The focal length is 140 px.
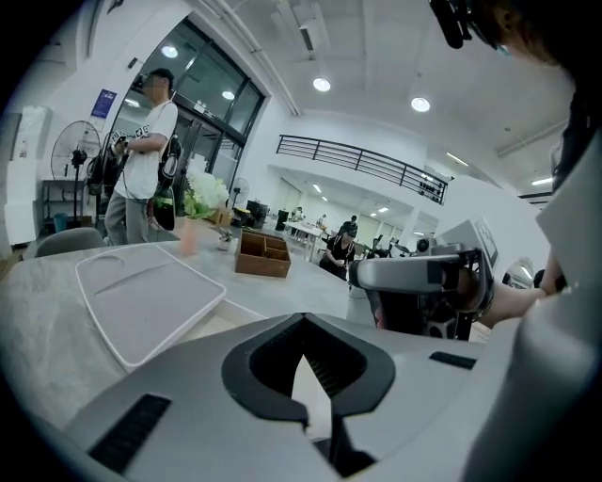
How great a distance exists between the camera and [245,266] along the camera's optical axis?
462 mm

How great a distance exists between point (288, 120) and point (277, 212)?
12.825ft

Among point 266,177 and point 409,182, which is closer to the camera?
point 409,182

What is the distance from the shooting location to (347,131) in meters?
4.091

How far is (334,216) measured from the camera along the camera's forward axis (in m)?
6.106

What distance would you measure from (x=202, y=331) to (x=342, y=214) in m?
6.315

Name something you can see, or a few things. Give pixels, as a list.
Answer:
- tray (141, 296)
- person (141, 152)

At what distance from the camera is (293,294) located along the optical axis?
459 mm

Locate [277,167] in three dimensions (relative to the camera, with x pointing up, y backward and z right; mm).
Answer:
(2876, -4947, -831)

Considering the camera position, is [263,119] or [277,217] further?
[277,217]

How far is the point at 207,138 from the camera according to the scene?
107.03 inches

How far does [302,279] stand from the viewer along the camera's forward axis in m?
0.587

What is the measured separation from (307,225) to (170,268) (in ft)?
8.841

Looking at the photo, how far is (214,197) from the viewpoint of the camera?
1.211 ft

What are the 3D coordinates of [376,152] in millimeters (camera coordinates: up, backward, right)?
(2995, -3907, 2538)

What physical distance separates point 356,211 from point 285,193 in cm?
325.3

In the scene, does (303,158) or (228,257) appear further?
(303,158)

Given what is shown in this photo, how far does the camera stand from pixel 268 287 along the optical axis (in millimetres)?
446
